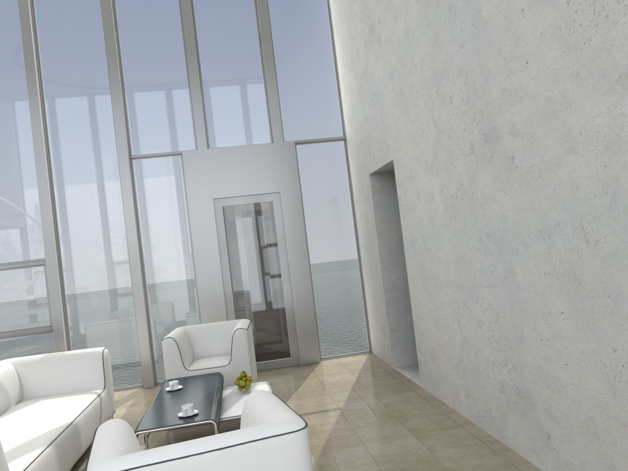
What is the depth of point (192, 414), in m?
3.539
